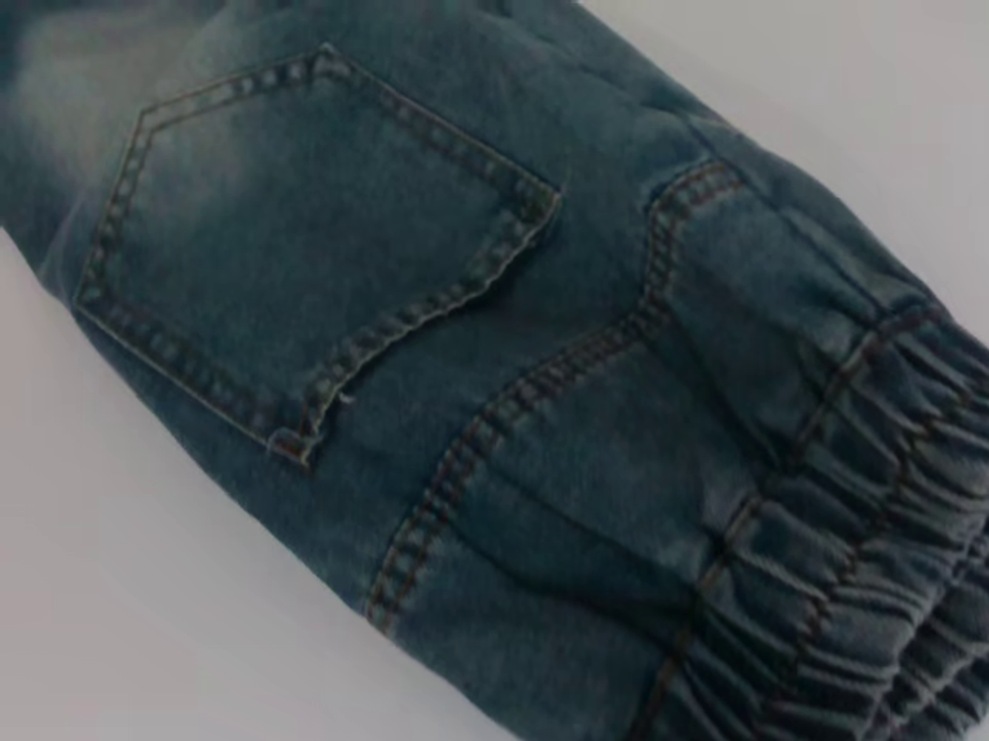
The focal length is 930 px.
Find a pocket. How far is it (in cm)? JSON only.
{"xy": [300, 216], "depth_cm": 29.5}
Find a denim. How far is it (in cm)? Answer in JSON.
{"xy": [651, 528], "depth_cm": 23.4}
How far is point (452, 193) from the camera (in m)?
0.287
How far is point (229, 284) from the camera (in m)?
0.291
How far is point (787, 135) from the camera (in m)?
0.308
